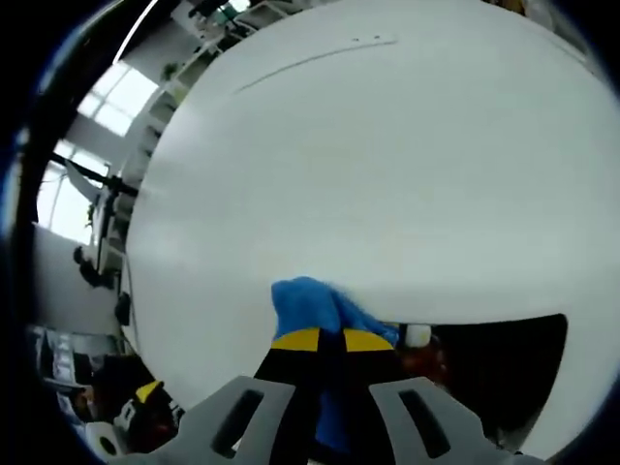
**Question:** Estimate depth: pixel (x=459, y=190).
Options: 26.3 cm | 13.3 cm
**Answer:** 13.3 cm

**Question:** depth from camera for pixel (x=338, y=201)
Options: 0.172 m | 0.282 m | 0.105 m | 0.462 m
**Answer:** 0.172 m

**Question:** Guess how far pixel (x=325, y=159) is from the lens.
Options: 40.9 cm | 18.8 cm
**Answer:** 18.8 cm

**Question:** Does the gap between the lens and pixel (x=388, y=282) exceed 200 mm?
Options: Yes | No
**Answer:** No

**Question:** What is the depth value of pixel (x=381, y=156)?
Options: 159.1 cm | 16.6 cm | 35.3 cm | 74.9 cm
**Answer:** 16.6 cm

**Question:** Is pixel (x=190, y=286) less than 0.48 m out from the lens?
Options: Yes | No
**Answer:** Yes

